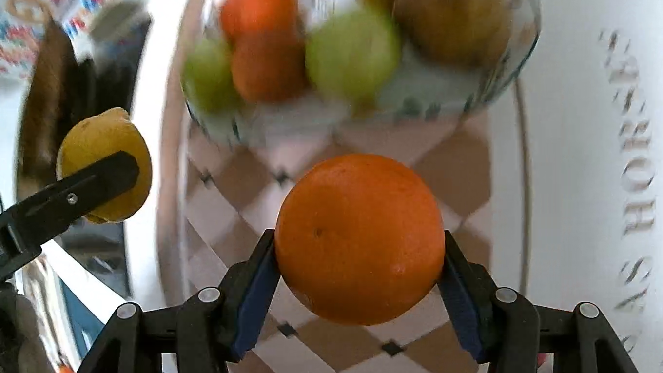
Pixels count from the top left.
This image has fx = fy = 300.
Which wording, farther from or closer to, turns 'the large orange at (359, 235) is ___ the lens than the brownish fruit at (451, 10)' into an incorrect statement? -> farther from
Using clock directions with 12 straight ahead, is the brownish fruit at (451, 10) nearer 3 o'clock or 9 o'clock for someone behind the camera facing the same way? -> 3 o'clock
With fake shallow focus locked on the nearest part of the scene, which of the large orange at (359, 235) or the brownish fruit at (451, 10) would look softer? -> the brownish fruit
